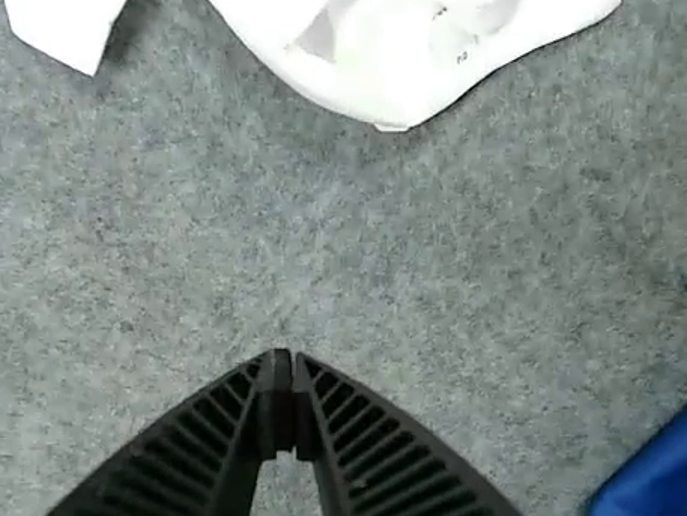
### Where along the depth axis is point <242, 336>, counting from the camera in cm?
24.3 centimeters

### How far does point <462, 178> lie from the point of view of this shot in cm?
23.1 centimeters

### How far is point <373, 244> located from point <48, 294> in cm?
11.4 centimeters

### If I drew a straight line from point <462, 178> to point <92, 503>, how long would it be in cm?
17.0 centimeters

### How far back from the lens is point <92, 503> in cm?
8.9 centimeters

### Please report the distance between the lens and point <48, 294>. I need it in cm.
23.5 centimeters

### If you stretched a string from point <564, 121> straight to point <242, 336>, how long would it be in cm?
13.1 centimeters

